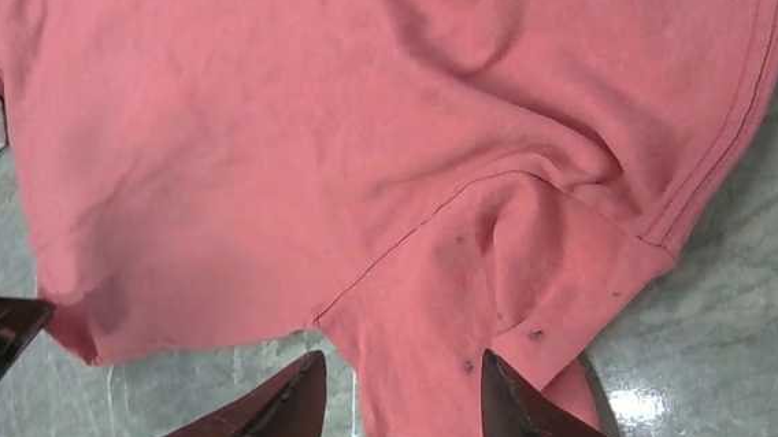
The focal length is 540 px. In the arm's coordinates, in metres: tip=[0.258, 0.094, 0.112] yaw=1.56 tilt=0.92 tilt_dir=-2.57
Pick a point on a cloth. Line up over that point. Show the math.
Cloth: at (426, 167)
Going straight down, the gripper lands at: (547, 314)
Error right in the picture ≈ -0.064 m
Error up in the picture ≈ 0.063 m
Picture right, in the arm's axes = (cos(yaw), sin(yaw)) = (cos(1.56), sin(1.56)) = (0.011, 1.000)
Picture up, in the arm's axes = (-sin(yaw), cos(yaw)) = (-1.000, 0.011)
Move = error right * picture right + error up * picture up = -0.064 * (0.011, 1.000) + 0.063 * (-1.000, 0.011) = (-0.064, -0.063) m
New position = tip + move = (0.258, 0.094) + (-0.064, -0.063) = (0.194, 0.031) m
Distance to move = sqrt((-0.064)^2 + (-0.063)^2) = 0.090 m
Lined up before moving (within 0.02 m)? 0.090 >= 0.02, so no
